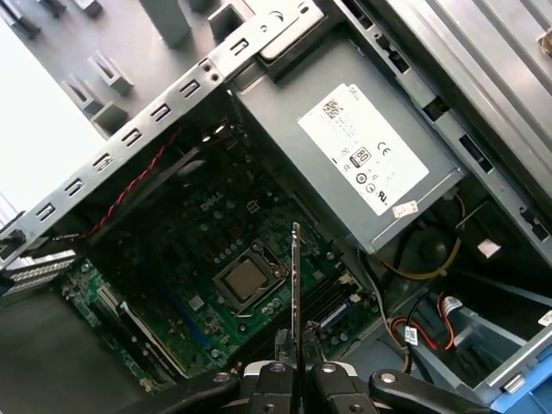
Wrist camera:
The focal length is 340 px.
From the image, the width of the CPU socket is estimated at 2.6 inches.
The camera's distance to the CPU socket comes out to 13.7 inches.
